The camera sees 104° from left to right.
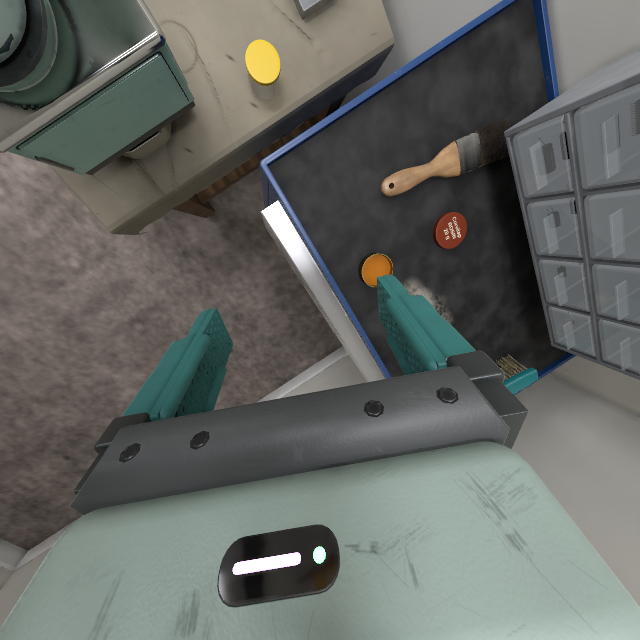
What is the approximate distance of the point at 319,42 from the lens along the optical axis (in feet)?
1.713

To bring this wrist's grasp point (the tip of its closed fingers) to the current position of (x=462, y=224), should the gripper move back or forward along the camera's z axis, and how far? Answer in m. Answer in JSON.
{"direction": "forward", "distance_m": 0.274}

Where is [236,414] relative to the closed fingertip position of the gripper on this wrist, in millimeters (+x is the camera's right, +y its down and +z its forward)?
(-10, 30, -88)

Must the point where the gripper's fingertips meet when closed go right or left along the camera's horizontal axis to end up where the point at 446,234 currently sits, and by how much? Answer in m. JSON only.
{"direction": "right", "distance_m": 0.230}

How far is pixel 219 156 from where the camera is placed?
0.553 metres

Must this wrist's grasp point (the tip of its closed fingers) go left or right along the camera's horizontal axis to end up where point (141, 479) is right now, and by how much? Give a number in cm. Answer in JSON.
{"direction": "left", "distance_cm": 2.8}

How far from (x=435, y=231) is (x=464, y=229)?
0.180ft

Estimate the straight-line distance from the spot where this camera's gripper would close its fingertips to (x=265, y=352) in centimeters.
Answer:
137.1

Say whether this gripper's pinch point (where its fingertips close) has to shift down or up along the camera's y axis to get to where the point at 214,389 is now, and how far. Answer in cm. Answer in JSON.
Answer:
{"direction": "down", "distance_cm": 3.9}

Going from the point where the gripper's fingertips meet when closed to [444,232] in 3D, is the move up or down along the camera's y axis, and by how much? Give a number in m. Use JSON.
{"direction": "up", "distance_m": 0.145}

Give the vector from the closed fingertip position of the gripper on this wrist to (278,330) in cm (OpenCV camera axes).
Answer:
(-23.0, 6.6, 129.3)

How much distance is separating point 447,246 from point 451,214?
0.170 ft

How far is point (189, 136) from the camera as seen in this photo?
52.9cm

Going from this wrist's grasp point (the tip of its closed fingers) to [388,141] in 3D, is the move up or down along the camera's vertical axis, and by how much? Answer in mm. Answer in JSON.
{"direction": "up", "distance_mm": 263}

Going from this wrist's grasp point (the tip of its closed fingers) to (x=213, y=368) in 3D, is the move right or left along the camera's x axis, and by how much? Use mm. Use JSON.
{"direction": "left", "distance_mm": 43}

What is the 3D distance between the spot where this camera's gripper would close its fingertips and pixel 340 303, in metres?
0.318

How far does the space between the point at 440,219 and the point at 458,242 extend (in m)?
0.056

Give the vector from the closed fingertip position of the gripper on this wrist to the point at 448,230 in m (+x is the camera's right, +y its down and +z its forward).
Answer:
(0.232, -0.149, 0.273)

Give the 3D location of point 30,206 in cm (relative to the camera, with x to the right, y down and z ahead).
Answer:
(-122.8, -48.1, 105.2)

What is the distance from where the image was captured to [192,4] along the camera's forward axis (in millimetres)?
468
